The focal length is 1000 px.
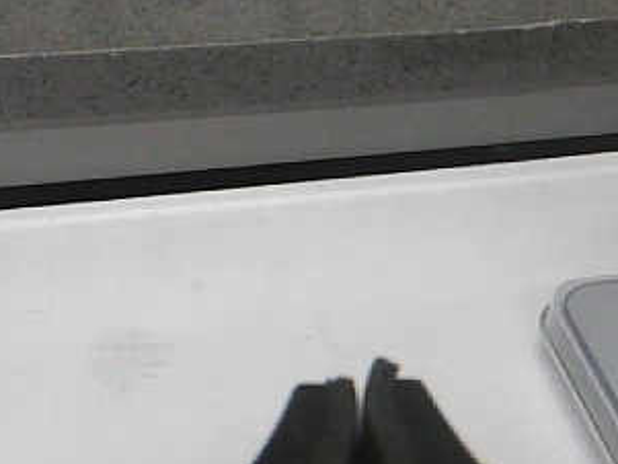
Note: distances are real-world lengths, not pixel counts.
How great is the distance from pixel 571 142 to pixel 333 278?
209 mm

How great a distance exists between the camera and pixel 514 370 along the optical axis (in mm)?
483

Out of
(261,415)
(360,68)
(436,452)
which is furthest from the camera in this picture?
(360,68)

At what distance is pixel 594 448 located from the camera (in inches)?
17.52

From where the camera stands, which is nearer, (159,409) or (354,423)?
(354,423)

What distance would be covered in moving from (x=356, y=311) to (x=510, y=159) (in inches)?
7.41

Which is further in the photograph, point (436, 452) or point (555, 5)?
point (555, 5)

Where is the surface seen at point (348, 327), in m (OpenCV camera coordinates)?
(0.020, 0.048, 0.506)

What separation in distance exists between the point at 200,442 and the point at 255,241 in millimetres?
146

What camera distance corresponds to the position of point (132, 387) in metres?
0.473

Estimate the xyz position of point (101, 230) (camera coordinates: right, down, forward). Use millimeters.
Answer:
(-116, -1, 569)

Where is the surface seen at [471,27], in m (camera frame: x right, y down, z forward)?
(0.091, -0.115, 0.561)

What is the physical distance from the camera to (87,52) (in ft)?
1.734

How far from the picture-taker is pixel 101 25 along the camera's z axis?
55.4cm

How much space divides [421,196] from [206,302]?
0.154m

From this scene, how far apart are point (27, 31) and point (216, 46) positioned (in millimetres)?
101

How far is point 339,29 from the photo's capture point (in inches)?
21.83

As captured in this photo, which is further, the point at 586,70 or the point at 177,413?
the point at 586,70

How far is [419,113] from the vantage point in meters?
0.609

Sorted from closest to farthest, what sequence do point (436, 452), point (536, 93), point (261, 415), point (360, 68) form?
point (436, 452)
point (261, 415)
point (360, 68)
point (536, 93)

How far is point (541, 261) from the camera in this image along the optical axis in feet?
1.802

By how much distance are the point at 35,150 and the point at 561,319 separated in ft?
1.001

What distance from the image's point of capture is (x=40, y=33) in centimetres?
54.3
